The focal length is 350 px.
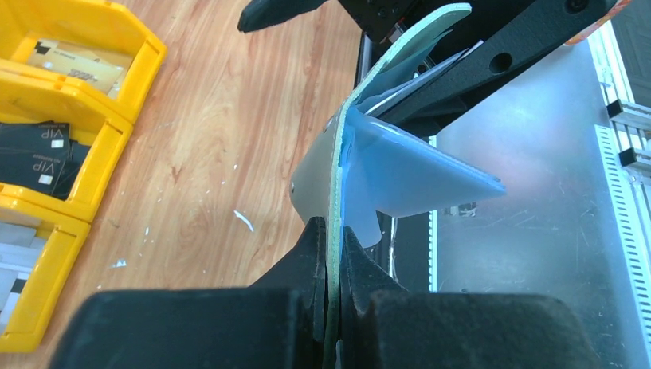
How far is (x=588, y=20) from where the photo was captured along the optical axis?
0.128 metres

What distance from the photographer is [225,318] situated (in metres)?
0.033

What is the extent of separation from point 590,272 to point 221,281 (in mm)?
531

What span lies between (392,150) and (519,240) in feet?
1.558

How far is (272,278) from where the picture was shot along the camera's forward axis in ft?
0.289

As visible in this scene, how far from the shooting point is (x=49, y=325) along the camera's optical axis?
0.337m

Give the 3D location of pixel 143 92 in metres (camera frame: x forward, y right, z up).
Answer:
(0.415, -0.217, 0.109)

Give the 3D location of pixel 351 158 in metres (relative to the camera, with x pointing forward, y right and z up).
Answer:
(0.115, 0.009, 0.009)

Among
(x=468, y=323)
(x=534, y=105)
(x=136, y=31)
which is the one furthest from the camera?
(x=534, y=105)

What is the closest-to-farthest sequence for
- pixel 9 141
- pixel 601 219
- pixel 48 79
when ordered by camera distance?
pixel 48 79 → pixel 9 141 → pixel 601 219

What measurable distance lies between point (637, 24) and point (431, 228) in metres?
3.249

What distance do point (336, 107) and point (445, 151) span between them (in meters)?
0.180

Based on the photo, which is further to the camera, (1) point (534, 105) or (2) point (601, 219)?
(1) point (534, 105)

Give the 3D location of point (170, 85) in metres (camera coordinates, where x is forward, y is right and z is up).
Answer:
(0.464, -0.206, 0.131)

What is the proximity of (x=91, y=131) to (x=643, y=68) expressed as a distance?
3192 millimetres

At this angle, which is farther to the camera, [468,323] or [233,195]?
[233,195]

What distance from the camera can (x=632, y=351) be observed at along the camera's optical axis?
468 millimetres

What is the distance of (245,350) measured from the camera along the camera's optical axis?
0.031m

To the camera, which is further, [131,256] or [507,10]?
[131,256]

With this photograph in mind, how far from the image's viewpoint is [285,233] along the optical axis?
16.66 inches

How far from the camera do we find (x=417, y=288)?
16.95 inches

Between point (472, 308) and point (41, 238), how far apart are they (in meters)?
0.446

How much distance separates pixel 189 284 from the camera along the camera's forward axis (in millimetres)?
377
